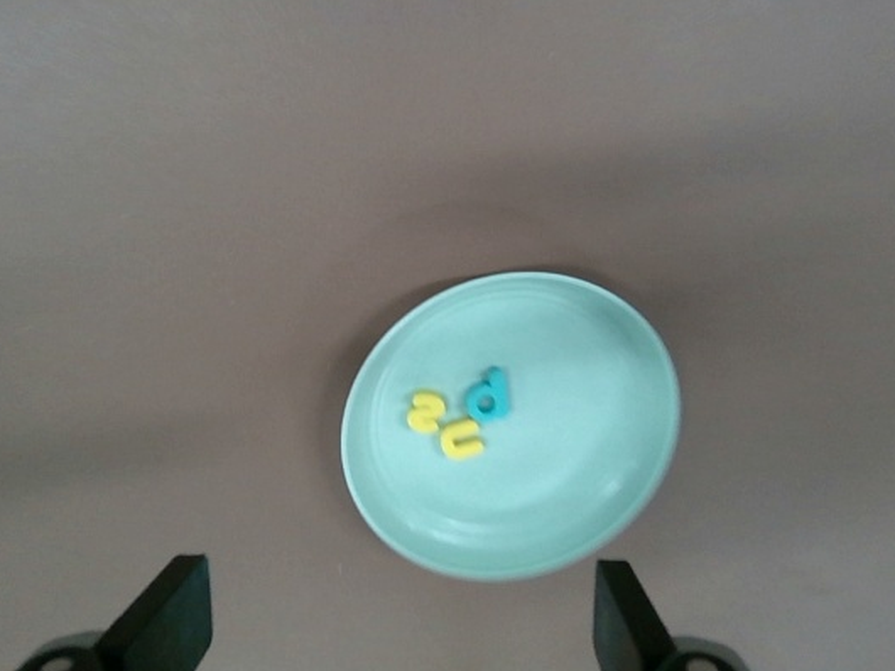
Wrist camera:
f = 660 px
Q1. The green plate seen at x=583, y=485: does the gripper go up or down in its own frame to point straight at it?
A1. down

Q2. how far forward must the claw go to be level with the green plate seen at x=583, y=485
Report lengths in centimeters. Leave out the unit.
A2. 24.8

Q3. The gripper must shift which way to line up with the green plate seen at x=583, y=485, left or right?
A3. right

